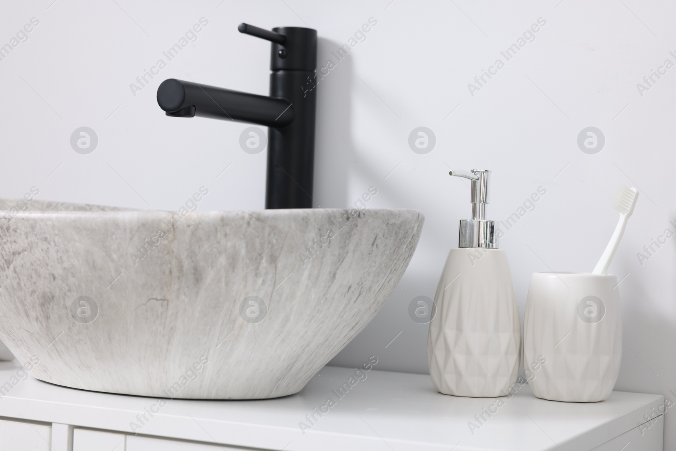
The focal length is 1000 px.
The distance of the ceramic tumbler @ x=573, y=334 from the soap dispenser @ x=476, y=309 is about 76 millimetres.
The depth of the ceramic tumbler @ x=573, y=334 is 760 millimetres.
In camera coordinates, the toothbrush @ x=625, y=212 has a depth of 792 millimetres.
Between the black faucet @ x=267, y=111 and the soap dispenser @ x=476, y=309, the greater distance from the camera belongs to the black faucet.
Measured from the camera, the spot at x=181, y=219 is 658 millimetres away.
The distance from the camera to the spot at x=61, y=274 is 684 millimetres.
